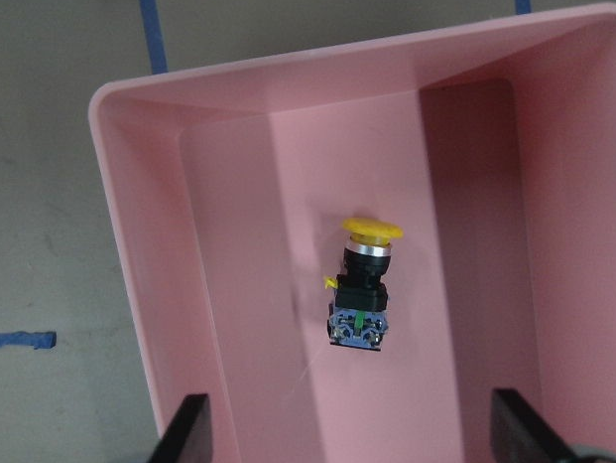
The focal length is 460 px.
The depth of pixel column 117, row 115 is 21.3 centimeters.
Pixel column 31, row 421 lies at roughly 32.3 centimeters from the camera.
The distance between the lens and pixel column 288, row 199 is 30.1 centimeters.
